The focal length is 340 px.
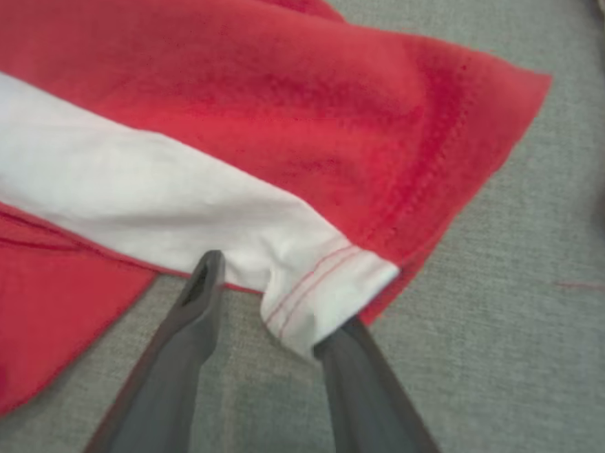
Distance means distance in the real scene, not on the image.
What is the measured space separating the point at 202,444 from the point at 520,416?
0.092 metres

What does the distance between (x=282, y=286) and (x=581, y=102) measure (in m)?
0.140

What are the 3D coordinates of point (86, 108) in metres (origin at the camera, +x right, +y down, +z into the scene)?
(-0.076, -0.042, 0.109)

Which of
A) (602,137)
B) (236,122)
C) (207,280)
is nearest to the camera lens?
(207,280)

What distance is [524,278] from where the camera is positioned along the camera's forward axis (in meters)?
0.118

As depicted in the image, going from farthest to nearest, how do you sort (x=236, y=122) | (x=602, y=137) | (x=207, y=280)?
(x=602, y=137), (x=236, y=122), (x=207, y=280)

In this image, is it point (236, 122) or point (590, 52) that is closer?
point (236, 122)

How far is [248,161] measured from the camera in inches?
4.27

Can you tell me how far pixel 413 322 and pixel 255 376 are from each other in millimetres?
50

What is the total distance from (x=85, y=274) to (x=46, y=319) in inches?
0.70

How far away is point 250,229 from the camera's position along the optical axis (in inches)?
4.20

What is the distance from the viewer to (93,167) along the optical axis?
100mm

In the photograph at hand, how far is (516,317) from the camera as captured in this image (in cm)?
11.3

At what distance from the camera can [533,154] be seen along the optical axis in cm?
13.4

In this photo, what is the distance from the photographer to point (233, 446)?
92mm

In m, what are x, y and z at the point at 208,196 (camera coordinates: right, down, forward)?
(-0.029, -0.009, 0.102)

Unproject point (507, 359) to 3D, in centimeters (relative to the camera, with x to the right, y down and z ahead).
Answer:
(6.0, 4.0, 10.9)

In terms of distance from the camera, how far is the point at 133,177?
0.101 meters

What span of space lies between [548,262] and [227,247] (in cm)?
10.4

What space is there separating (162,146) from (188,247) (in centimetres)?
3.5

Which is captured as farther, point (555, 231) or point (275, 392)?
point (555, 231)

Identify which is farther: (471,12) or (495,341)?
(471,12)

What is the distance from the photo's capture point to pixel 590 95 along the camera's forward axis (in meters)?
0.149
